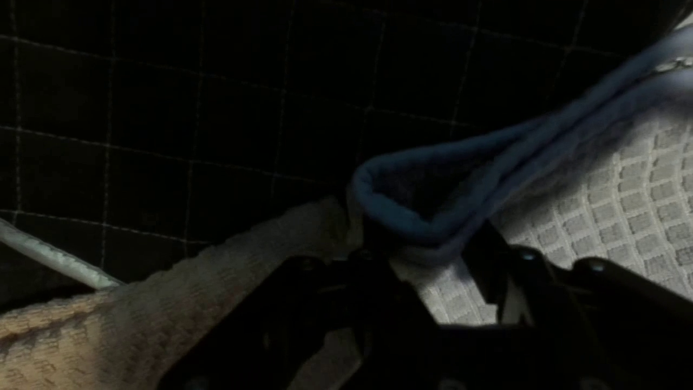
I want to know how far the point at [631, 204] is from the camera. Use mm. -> 182 millimeters
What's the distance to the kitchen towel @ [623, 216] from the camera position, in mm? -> 184 millimeters
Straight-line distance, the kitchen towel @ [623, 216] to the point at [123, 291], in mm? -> 225 millimeters
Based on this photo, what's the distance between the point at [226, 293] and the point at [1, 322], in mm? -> 102 millimeters
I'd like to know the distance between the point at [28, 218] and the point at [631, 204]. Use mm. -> 262 millimeters
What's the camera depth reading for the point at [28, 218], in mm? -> 164 millimeters
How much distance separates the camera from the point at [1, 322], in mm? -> 171 millimeters
